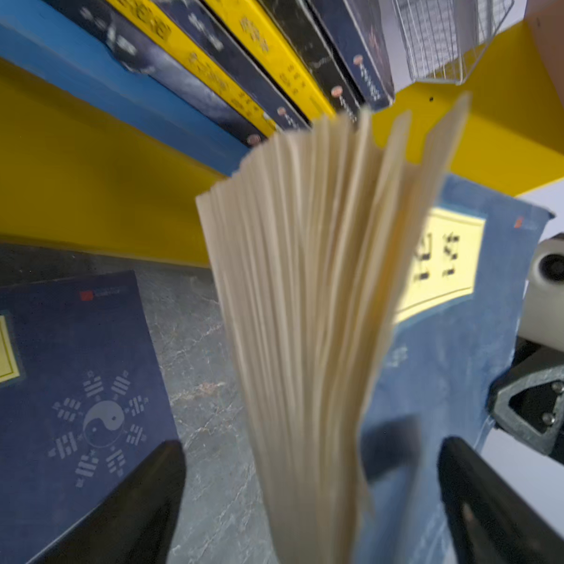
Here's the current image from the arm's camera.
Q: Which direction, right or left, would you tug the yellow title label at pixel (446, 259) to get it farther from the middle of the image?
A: Right.
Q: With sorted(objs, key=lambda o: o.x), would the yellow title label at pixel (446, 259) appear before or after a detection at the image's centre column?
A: After.
